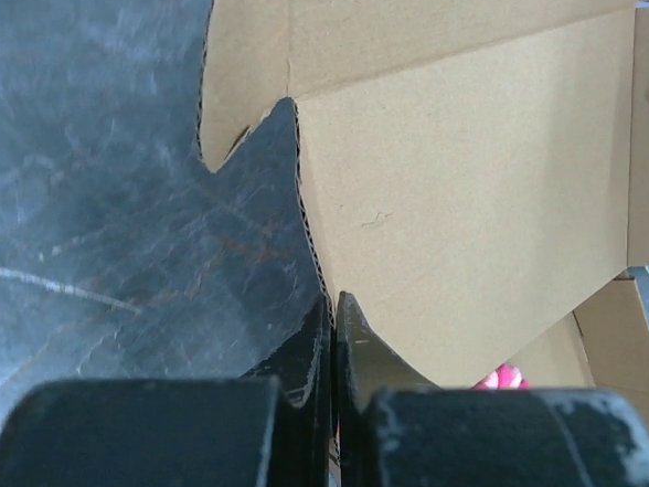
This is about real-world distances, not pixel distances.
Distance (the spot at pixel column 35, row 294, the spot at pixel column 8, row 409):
2 in
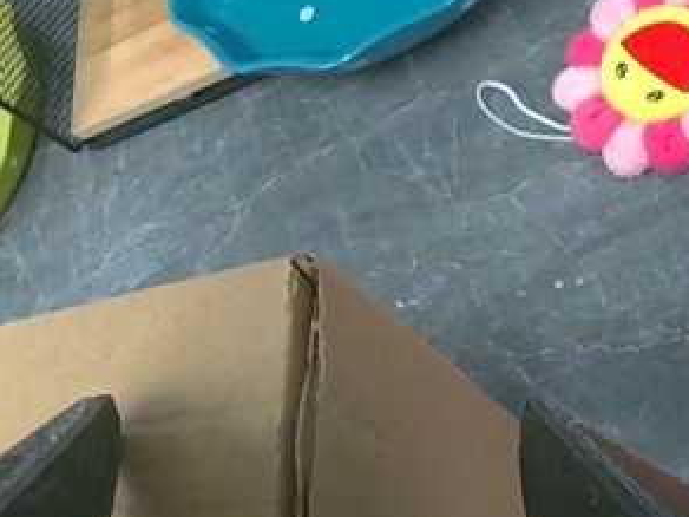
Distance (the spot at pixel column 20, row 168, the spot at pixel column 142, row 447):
15 in
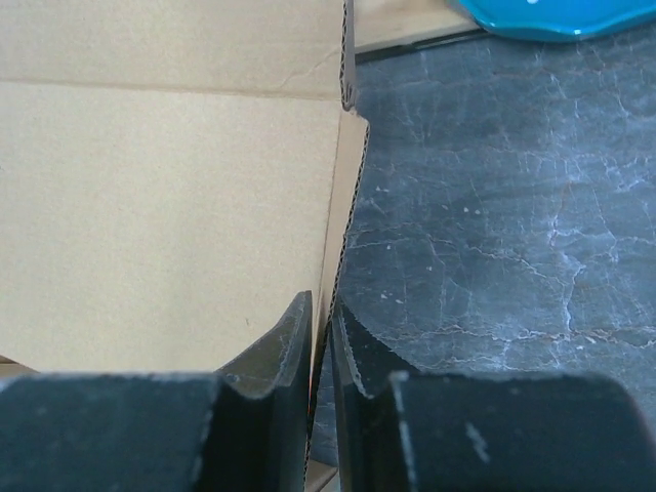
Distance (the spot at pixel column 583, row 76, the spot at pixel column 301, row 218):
8 in
